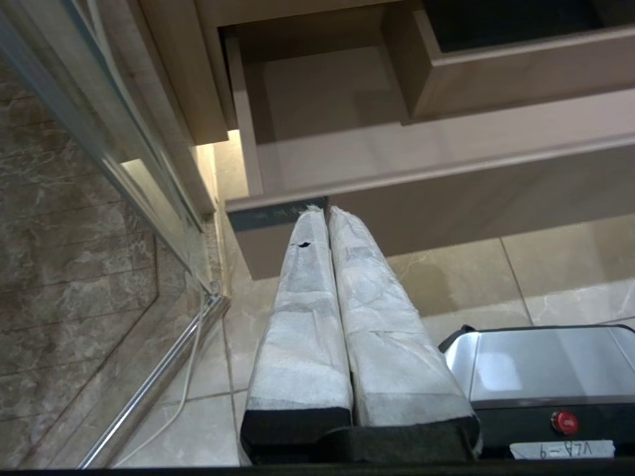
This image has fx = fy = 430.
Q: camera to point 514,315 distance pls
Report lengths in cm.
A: Approx. 84.3 cm.
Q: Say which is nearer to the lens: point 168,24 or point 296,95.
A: Point 168,24.
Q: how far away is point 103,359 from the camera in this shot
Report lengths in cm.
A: Approx. 72.5 cm.
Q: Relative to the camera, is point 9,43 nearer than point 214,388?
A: Yep.
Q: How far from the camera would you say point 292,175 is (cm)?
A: Approx. 63.6 cm.
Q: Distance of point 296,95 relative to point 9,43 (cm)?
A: Approx. 48.5 cm.
